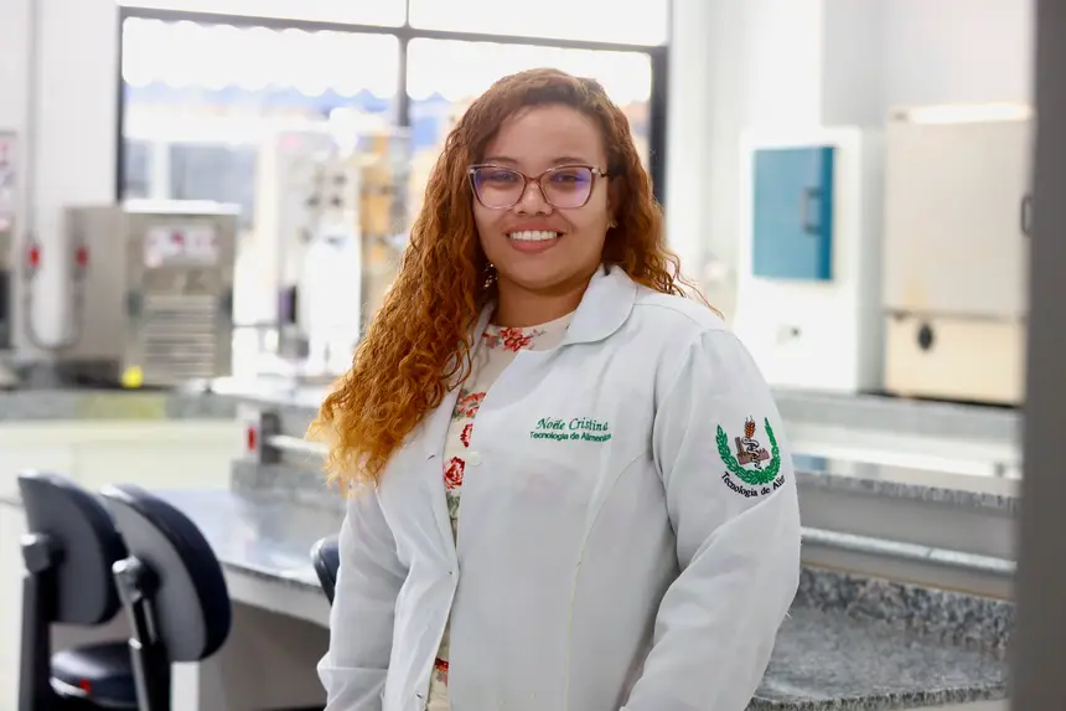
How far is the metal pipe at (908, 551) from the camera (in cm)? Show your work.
Opposite edges: (801, 535), (1016, 569)
Real size ≈ 30.6 cm
Size in the image = √((1016 − 801)² + (569 − 535)²) = 218 px
Focal length ≈ 1590 px
Depth = focal length × real size ÷ size in the image = 1590 × 30.6 ÷ 218 = 223.2 cm
